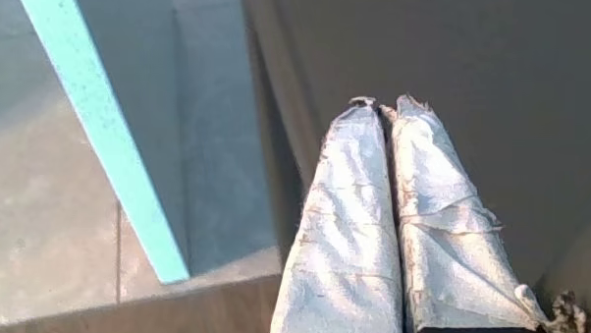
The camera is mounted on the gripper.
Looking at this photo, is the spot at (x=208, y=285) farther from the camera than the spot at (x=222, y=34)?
No.
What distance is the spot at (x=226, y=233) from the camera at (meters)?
0.936
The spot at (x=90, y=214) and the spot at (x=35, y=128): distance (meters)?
0.224
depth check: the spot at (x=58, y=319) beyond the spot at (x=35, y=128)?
No.
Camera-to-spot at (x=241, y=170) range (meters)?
1.008
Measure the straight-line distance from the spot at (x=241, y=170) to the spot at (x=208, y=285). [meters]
0.203
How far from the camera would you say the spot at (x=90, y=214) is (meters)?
0.975
